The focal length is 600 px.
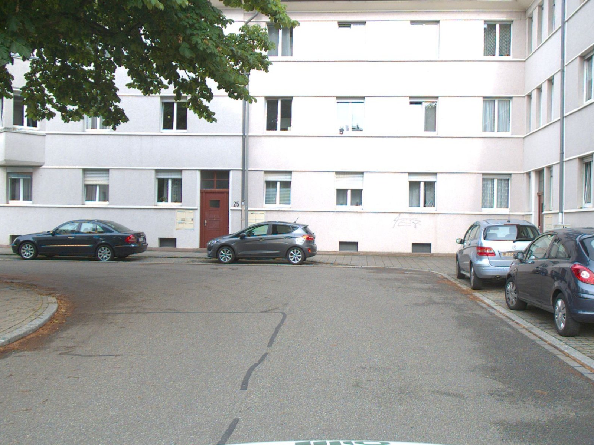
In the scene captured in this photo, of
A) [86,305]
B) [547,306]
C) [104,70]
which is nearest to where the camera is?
[547,306]

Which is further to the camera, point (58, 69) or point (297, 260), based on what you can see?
point (297, 260)

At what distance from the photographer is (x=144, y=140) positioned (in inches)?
1017

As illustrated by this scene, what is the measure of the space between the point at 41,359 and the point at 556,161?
59.8 feet

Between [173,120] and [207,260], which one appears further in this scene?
[173,120]

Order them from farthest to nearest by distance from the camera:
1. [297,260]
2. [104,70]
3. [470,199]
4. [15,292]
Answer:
1. [470,199]
2. [297,260]
3. [104,70]
4. [15,292]

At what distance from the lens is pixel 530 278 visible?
9819mm

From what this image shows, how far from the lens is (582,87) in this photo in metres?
18.3

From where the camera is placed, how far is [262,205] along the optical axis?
25411 mm

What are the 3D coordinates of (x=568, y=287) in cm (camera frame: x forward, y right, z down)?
(830, 379, 87)

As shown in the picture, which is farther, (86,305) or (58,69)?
(58,69)

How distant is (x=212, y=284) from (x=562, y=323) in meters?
7.91

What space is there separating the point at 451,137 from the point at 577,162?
6.76m

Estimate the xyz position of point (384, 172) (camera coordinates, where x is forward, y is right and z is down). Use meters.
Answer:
(24.90, 3.64, -1.96)

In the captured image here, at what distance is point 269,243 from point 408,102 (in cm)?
862

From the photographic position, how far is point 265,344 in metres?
7.48

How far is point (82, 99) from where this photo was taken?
14631 mm

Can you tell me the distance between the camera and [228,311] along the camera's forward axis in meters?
10.1

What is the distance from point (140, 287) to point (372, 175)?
44.7ft

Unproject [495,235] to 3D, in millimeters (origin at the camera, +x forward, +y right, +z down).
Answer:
(14387, 4791, 300)

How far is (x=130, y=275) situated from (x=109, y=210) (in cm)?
1031

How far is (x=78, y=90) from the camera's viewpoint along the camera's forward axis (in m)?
14.3

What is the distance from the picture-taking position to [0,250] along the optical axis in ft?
84.5
